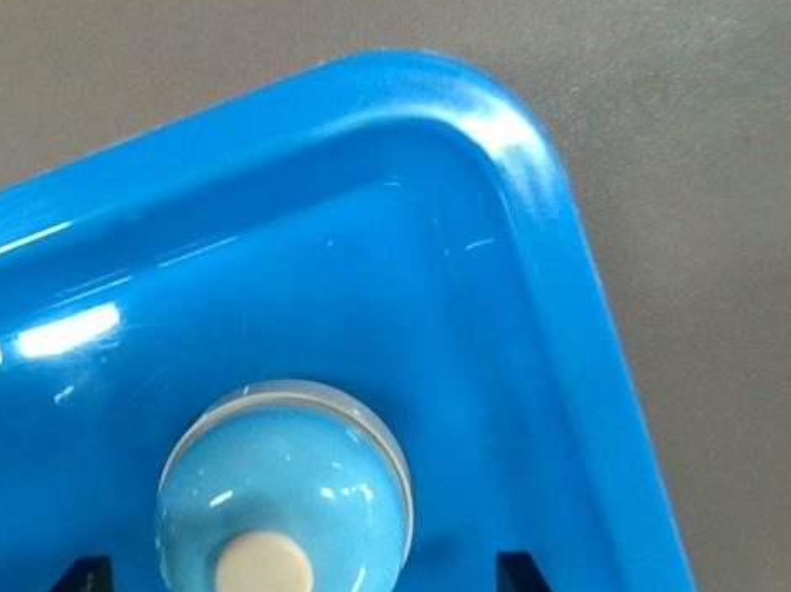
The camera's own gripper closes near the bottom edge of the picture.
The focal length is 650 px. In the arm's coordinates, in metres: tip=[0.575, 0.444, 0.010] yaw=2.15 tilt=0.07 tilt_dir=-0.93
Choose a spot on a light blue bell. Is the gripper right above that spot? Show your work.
Light blue bell: pixel (286, 520)
Going straight down, the gripper lands at: (304, 565)
Gap right in the picture: about 0.001 m
Gap up in the picture: about 0.026 m
Picture right, in the arm's axes = (cos(yaw), sin(yaw)) = (cos(2.15), sin(2.15)) = (-0.547, 0.837)
Picture up, in the arm's axes = (-sin(yaw), cos(yaw)) = (-0.837, -0.547)
Move = gap right * picture right + gap up * picture up = 0.001 * (-0.547, 0.837) + 0.026 * (-0.837, -0.547) = (-0.022, -0.013) m
Goal = tip + move = (0.575, 0.444) + (-0.022, -0.013) = (0.553, 0.431) m
Length of the move = sqrt((-0.022)^2 + (-0.013)^2) = 0.026 m
Lined up (within 0.02 m)? 0.026 >= 0.02, so no
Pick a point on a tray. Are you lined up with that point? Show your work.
Tray: pixel (546, 209)
Going straight down, the gripper lands at: (304, 565)
Gap right in the picture: about 0.053 m
Gap up in the picture: about 0.086 m
Picture right, in the arm's axes = (cos(yaw), sin(yaw)) = (cos(2.15), sin(2.15)) = (-0.547, 0.837)
Picture up, in the arm's axes = (-sin(yaw), cos(yaw)) = (-0.837, -0.547)
Move = gap right * picture right + gap up * picture up = 0.053 * (-0.547, 0.837) + 0.086 * (-0.837, -0.547) = (-0.101, -0.003) m
Goal = tip + move = (0.575, 0.444) + (-0.101, -0.003) = (0.474, 0.441) m
Length of the move = sqrt((-0.101)^2 + (-0.003)^2) = 0.101 m
Lined up (within 0.02 m)? 0.101 >= 0.02, so no
